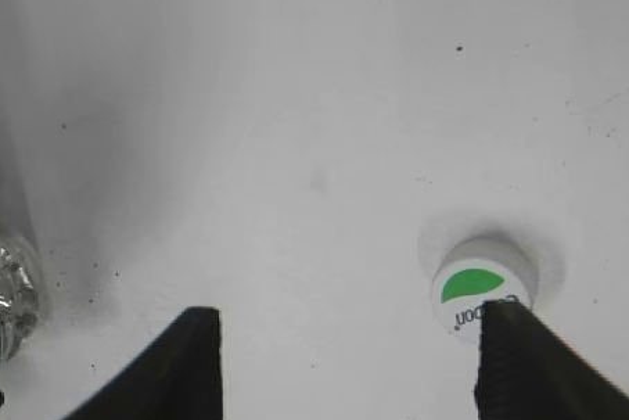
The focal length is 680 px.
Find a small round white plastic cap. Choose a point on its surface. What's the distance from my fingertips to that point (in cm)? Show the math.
Where the fingertips would meet: pixel (351, 354), depth ≈ 12.1 cm
Small round white plastic cap: pixel (485, 270), depth ≈ 19.4 cm
Forward = object depth − fingertip depth = 19.4 − 12.1 = 7.3 cm
Right of the fingertips ≈ 3.8 cm
Down from the fingertips ≈ -0.9 cm
Distance = √(forward² + right² + down²) = √(7.3² + 3.8² + (-0.9)²) = 8.3 cm
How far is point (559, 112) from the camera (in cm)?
18.7
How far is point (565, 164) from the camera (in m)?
0.192
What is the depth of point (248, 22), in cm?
21.2
